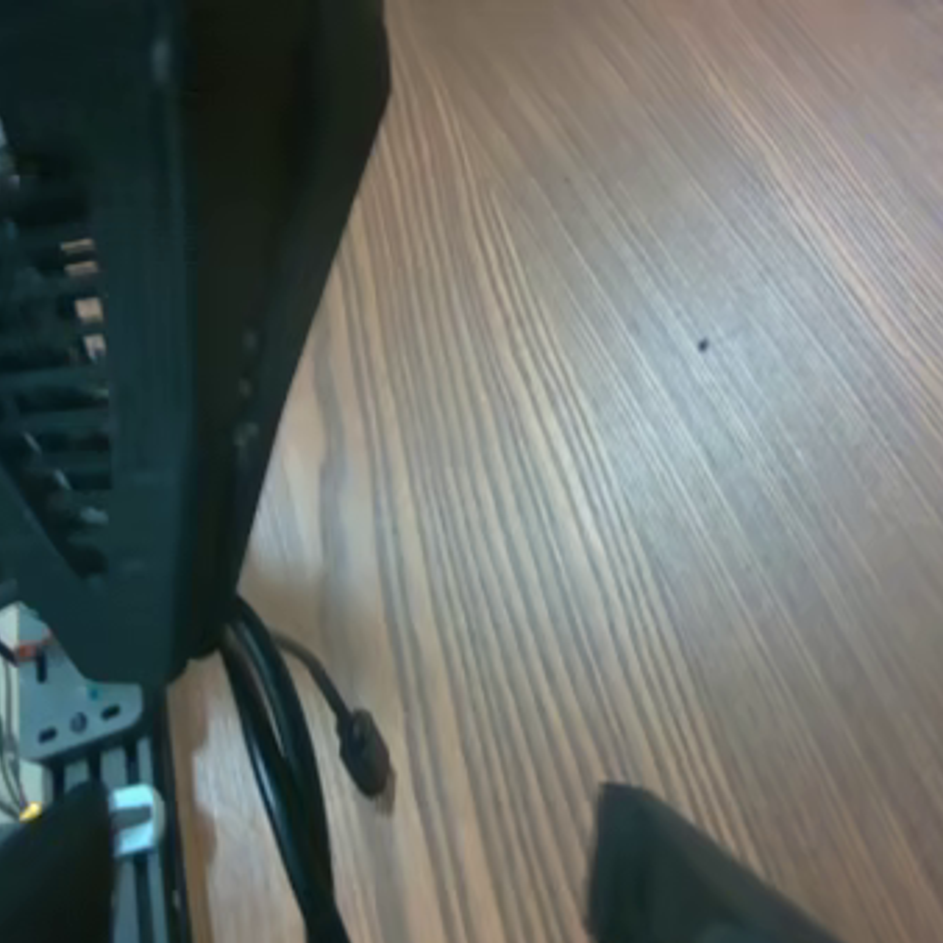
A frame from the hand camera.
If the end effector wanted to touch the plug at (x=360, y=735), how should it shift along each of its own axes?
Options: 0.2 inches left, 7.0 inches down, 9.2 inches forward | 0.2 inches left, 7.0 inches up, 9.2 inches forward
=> 0.2 inches left, 7.0 inches down, 9.2 inches forward
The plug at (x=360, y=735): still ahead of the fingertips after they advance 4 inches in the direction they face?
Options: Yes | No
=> Yes
